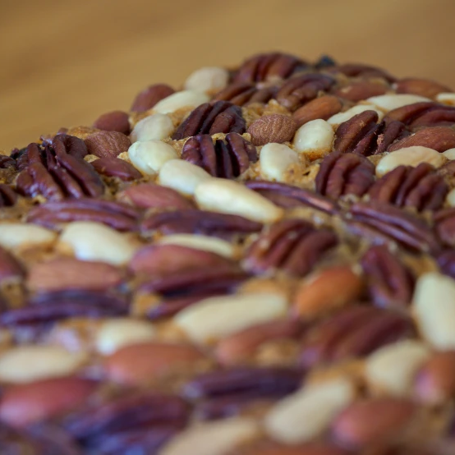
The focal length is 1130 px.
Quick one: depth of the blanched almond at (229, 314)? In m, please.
Roughly 0.248 m from the viewpoint.
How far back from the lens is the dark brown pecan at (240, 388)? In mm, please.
Estimated at 234 mm.
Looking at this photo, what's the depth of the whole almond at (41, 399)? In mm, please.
About 234 mm from the camera.
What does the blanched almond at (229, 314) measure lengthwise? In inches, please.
Looks like 1.0 in.
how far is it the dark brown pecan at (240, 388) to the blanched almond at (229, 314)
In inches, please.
They're about 0.8 in apart.
